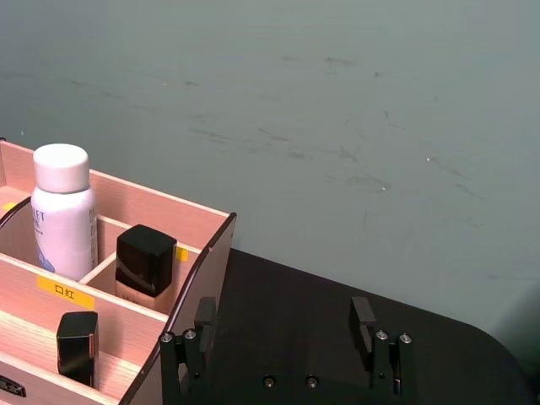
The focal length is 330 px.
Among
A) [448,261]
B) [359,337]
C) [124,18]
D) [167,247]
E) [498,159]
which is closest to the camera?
[359,337]

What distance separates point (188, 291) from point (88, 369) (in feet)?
0.247

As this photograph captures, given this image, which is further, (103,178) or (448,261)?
(448,261)

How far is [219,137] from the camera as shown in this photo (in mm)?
454

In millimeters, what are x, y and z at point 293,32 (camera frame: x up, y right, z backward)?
(196, 29, -380)

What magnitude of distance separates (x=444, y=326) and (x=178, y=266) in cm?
37.3

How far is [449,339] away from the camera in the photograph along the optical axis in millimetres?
431

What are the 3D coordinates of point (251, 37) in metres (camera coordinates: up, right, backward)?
(0.196, -0.020, -0.392)

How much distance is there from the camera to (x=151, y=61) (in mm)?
431

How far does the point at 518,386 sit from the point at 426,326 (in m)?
0.112

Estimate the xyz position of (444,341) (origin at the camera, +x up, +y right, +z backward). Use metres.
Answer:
(-0.180, 0.228, -0.426)

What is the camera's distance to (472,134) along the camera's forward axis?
0.382 m

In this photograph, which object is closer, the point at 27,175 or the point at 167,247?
the point at 167,247

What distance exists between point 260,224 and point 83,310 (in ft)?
0.924

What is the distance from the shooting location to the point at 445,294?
18.80 inches

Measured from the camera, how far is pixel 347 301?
448 mm

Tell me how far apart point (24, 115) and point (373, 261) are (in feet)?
1.890

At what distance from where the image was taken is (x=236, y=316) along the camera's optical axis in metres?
0.385

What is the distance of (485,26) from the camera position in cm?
33.7

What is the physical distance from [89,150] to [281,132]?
30.4 cm

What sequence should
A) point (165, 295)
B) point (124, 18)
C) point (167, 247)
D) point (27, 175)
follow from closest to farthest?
point (167, 247), point (165, 295), point (27, 175), point (124, 18)

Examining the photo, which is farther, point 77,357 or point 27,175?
point 27,175

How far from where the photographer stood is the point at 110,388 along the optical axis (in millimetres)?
248
